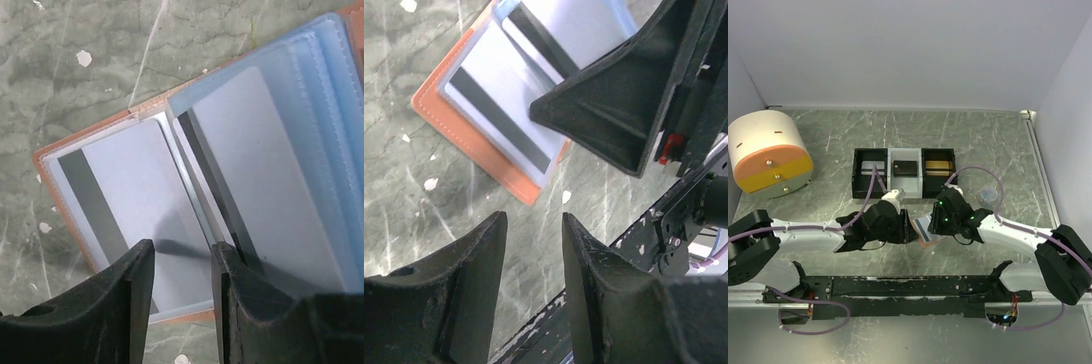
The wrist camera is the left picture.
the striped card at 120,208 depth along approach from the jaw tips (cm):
1.8
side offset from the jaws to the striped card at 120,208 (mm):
left by 32
